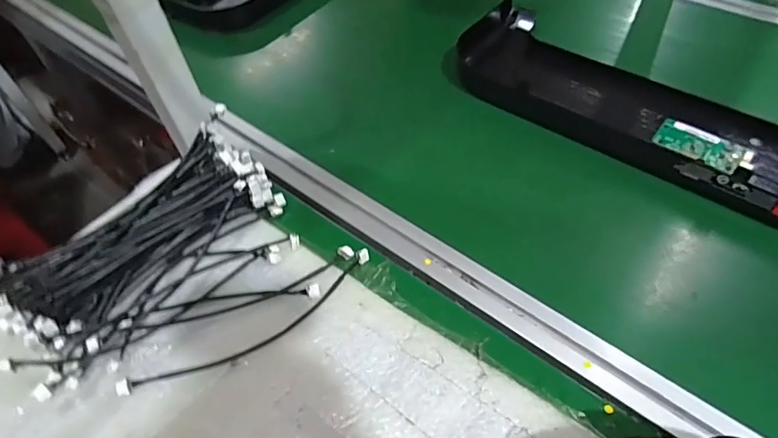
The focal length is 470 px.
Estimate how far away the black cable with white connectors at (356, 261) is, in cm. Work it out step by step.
Opposite edges: (124, 396), (366, 248)
Actual size ~ 25.6 cm
Size in the image = sqrt((366 - 124)**2 + (396 - 248)**2) = 284 px
Depth = focal length * actual size / size in the image = 470 * 25.6 / 284 = 42.4 cm
